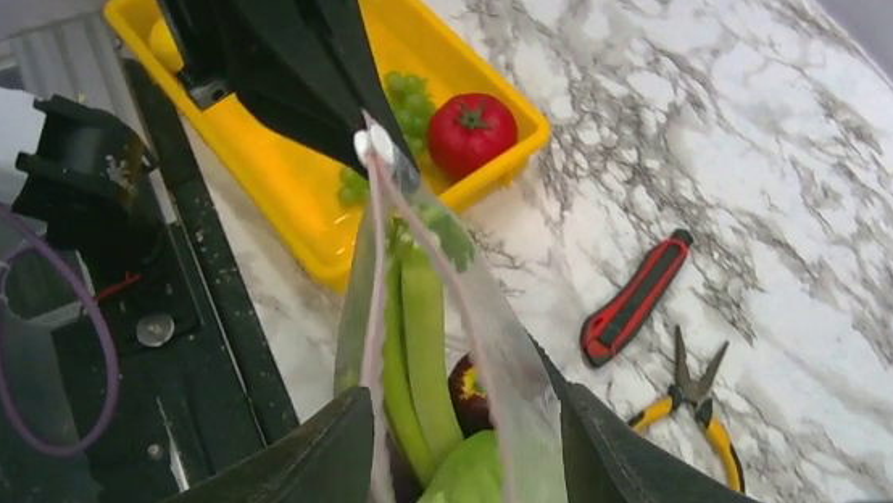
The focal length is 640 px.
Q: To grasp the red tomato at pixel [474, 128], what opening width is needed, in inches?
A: around 3.1 inches
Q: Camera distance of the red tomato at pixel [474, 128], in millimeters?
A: around 547 millimeters
